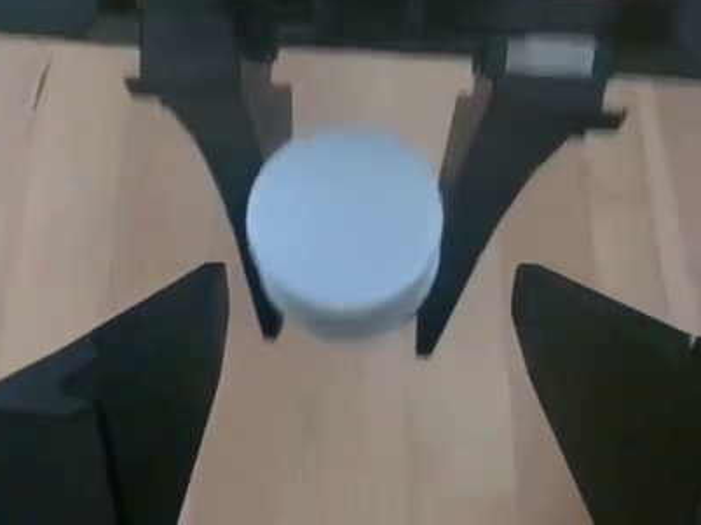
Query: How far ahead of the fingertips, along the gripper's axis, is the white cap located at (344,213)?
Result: About 0.7 cm, forward only.
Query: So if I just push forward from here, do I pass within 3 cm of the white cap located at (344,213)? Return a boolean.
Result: True
